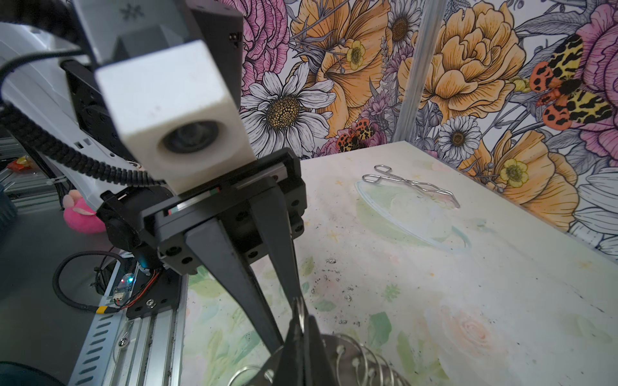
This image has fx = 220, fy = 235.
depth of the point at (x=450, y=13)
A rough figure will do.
59 centimetres from the camera.
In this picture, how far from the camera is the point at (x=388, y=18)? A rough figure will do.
About 59 centimetres.
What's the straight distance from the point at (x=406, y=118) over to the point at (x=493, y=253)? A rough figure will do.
approx 53 centimetres
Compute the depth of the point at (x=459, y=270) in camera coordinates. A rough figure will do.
The camera is 37 centimetres from the point at (x=459, y=270).
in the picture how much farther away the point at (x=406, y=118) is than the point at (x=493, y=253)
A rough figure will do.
Looks like 38 centimetres.
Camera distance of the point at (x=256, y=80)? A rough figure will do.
Somewhere near 57 centimetres.
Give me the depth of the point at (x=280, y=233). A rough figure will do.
Approximately 12 centimetres.
